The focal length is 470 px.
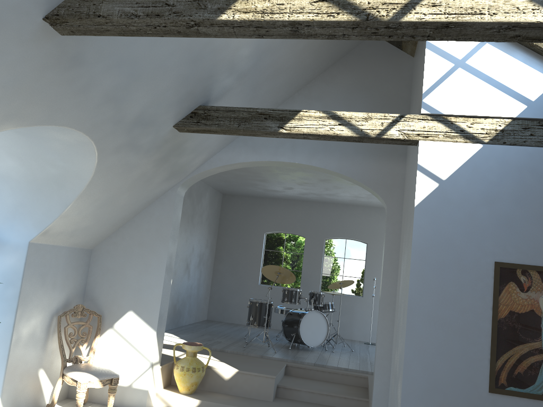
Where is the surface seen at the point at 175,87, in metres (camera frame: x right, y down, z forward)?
(-0.84, -1.02, 4.12)

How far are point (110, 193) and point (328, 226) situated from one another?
6.40 meters

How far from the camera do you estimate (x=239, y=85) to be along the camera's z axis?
4789 millimetres

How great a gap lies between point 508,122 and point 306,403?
4.18m

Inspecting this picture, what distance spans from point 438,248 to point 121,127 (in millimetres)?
2944

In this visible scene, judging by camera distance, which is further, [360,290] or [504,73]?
[360,290]

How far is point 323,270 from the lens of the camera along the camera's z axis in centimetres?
1060

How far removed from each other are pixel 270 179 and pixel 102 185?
4.26 metres

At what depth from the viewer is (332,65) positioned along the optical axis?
5.78m

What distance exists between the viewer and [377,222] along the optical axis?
10.5 metres

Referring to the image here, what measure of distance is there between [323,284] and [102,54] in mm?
8174

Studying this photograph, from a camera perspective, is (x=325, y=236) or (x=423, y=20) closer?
(x=423, y=20)

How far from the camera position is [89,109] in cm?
367

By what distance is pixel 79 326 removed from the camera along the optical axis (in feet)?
19.1

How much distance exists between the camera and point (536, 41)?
93.8 inches

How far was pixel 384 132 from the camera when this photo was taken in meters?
4.26

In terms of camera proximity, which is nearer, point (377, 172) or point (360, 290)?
point (377, 172)

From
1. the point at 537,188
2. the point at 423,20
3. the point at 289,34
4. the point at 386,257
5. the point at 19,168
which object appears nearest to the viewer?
the point at 423,20

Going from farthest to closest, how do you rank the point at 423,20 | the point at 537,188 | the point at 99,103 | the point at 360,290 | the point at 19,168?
the point at 360,290 → the point at 19,168 → the point at 537,188 → the point at 99,103 → the point at 423,20

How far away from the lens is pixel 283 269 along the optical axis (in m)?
8.01

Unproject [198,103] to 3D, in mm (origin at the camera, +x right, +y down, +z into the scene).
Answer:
(-712, -976, 4594)

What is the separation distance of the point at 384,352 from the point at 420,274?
1.54 m

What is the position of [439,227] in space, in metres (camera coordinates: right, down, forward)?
(1.44, 0.20, 4.03)
